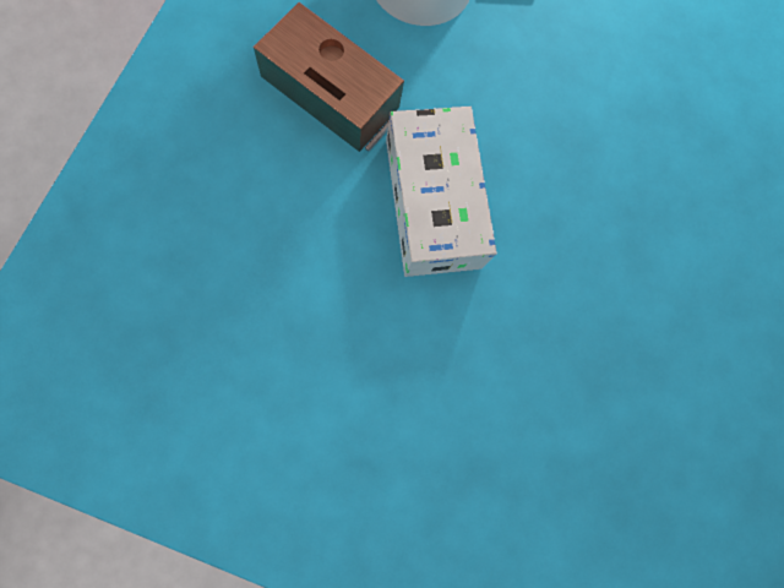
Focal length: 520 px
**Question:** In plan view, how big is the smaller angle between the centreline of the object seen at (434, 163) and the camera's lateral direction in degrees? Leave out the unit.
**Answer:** 83

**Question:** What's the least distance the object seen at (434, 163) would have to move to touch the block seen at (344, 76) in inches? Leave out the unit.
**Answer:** 0.5

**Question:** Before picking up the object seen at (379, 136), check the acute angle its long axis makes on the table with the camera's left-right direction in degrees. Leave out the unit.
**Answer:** 52

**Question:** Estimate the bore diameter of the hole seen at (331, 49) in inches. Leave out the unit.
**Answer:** 1.0

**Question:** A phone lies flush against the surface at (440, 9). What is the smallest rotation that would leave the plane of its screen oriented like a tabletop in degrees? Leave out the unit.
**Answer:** 89

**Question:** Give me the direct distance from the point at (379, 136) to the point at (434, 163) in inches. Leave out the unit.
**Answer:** 3.6

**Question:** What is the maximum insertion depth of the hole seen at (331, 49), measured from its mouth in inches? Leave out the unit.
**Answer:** 0.4

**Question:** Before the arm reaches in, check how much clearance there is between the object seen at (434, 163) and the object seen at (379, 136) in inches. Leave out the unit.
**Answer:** 0.2

